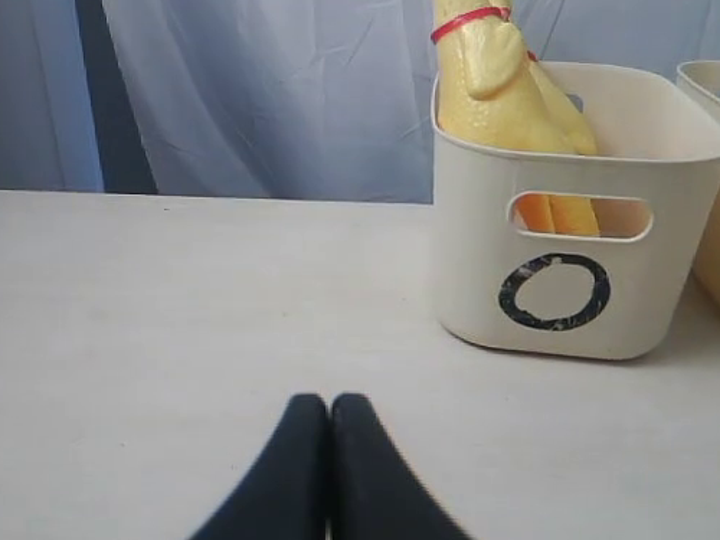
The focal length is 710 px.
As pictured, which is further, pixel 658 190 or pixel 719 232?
pixel 719 232

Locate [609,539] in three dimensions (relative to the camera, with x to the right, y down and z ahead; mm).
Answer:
(119, 129, 352)

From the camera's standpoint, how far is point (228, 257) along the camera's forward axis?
0.59 m

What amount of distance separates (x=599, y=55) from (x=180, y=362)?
1.852ft

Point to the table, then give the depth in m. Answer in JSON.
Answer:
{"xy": [81, 373], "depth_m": 0.444}

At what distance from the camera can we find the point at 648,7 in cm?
74.2

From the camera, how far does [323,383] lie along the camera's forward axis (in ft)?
1.46

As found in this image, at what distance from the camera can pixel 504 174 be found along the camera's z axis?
0.41 m

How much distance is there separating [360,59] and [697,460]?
0.54 metres

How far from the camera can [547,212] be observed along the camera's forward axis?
45.6 cm

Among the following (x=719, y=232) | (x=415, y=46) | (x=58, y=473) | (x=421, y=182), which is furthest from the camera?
(x=421, y=182)

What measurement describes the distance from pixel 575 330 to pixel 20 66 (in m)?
0.88

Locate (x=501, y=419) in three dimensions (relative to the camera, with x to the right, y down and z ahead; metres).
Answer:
(0.082, 0.087, 0.422)

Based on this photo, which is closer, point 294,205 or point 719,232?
point 719,232

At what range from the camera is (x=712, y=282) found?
0.54 meters

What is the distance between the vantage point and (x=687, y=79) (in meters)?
0.57

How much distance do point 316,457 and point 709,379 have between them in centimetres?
43.9

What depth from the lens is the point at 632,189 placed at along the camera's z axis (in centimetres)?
40.1
